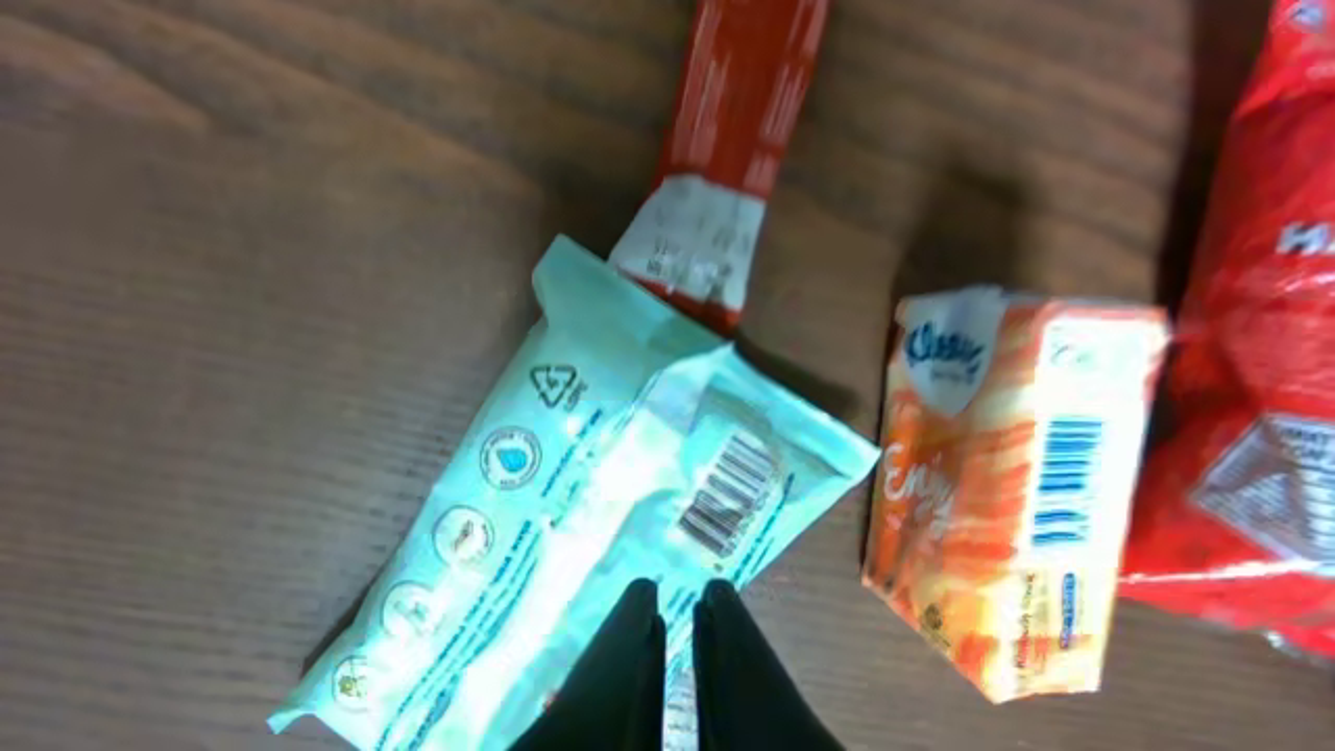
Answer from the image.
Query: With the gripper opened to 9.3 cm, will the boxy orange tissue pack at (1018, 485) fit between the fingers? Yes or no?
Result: Yes
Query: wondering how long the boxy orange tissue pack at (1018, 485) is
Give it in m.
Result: 0.074 m
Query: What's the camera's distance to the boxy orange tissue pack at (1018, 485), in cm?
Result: 12.1 cm
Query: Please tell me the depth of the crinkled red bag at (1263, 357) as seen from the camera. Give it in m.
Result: 0.139 m
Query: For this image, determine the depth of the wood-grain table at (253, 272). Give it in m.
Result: 0.151 m
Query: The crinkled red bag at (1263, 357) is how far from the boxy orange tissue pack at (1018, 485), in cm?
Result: 6.7 cm
